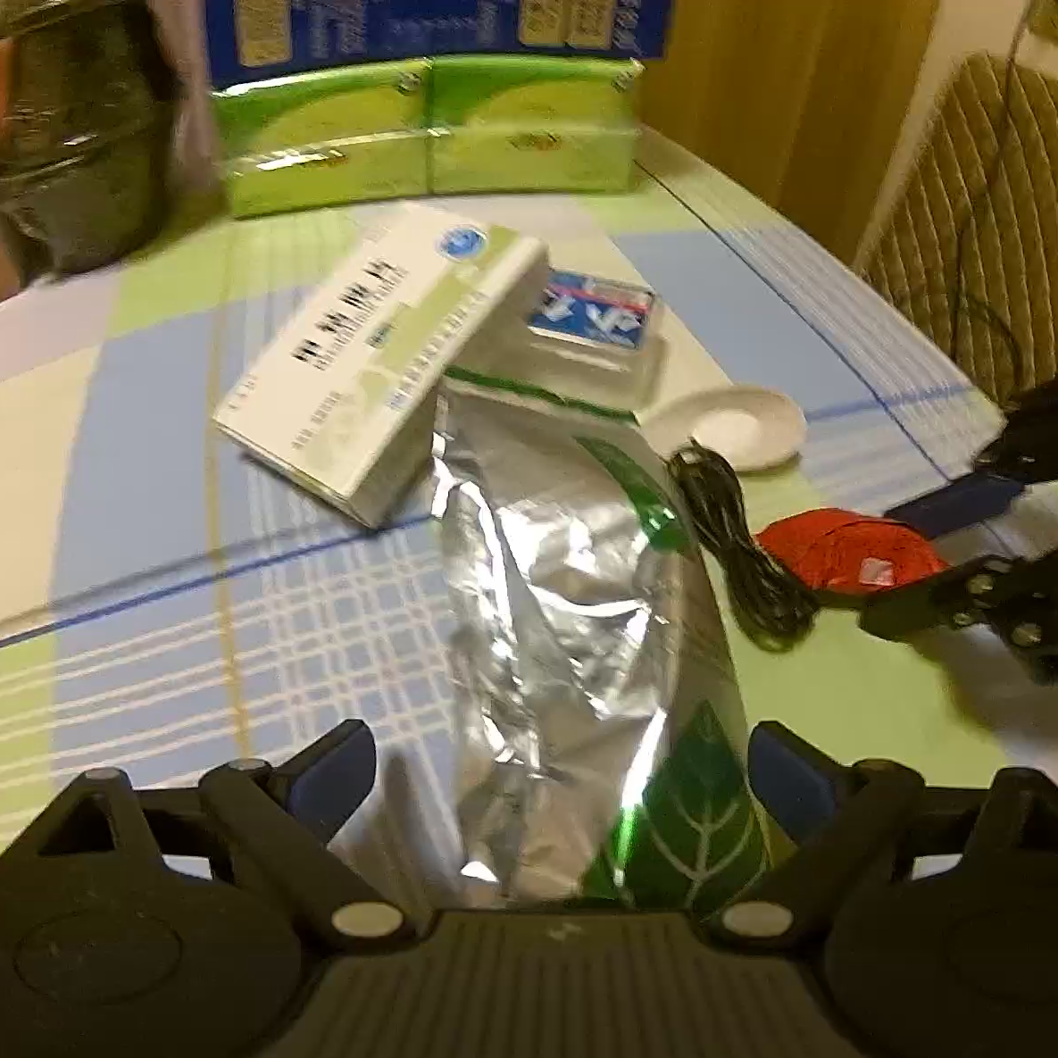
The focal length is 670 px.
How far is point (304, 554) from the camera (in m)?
0.212
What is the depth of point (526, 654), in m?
0.133
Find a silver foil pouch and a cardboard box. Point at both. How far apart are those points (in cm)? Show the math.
Silver foil pouch: pixel (599, 699), depth ≈ 12.8 cm
Cardboard box: pixel (256, 37), depth ≈ 25.5 cm
Gap in the image plane ≈ 37.1 cm
Depth gap = 25.5 - 12.8 = 12.7 cm
Distance = √(gap in the image plane² + depth gap²) = √(37.1² + 12.7²) = 39.2 cm
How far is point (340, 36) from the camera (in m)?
0.272
